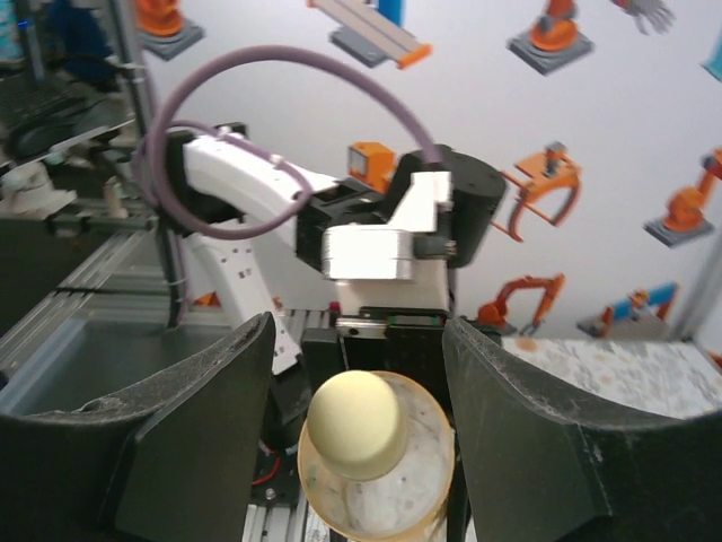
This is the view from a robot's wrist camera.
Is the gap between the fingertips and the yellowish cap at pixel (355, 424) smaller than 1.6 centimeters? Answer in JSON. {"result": false}
